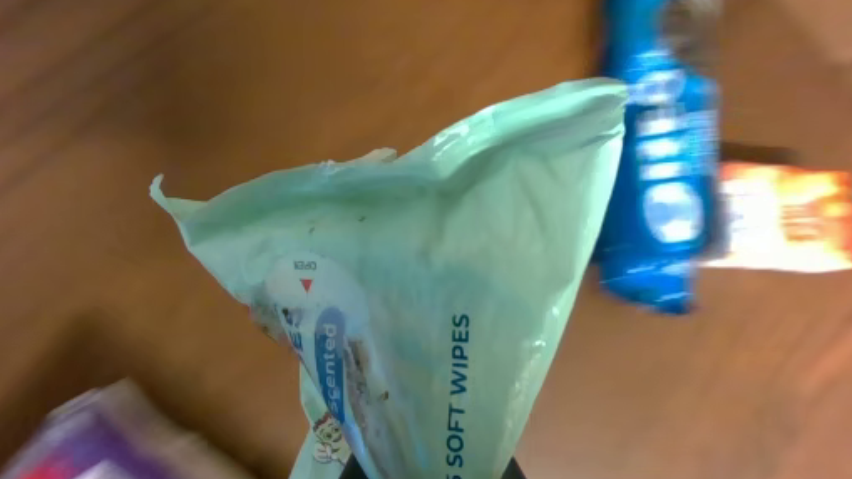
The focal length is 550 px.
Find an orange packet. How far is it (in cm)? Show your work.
Pixel: (787, 211)
Edges: (781, 270), (787, 167)
Span in the image = √((787 - 781)² + (270 - 167)²) = 103 px
Actual span ≈ 5.4 cm
Depth = focal length × actual span / span in the image = 550 × 5.4 / 103 = 28.8 cm
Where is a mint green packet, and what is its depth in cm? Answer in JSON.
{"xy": [400, 262], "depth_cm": 8.0}
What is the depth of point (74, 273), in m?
0.230
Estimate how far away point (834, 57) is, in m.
0.319
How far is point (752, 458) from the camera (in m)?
0.299
